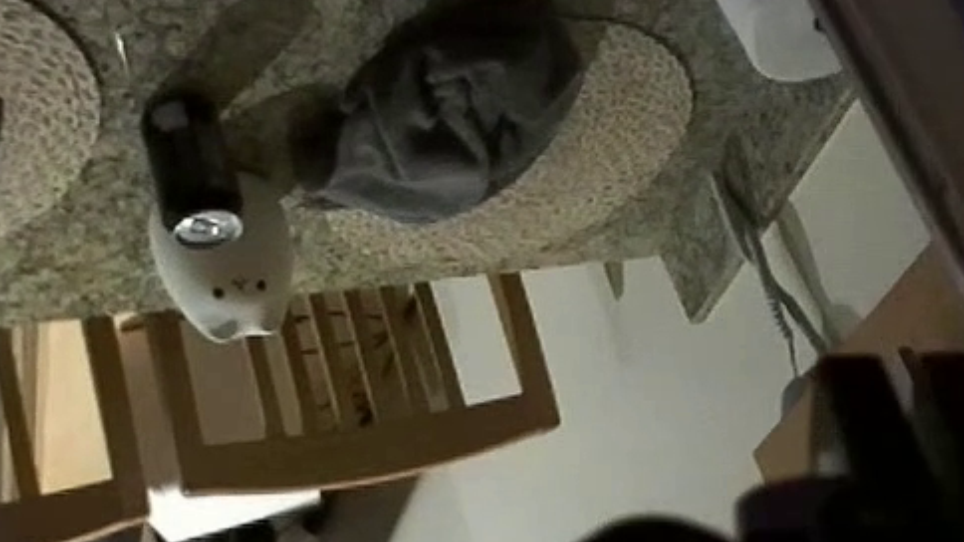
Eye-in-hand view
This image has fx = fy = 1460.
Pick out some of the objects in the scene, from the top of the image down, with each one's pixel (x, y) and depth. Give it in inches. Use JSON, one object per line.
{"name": "round woven placemat", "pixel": [630, 116], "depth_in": 55.5}
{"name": "white piggy bank", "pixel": [236, 289], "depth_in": 47.8}
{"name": "wooden chair", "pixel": [361, 387], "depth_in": 68.7}

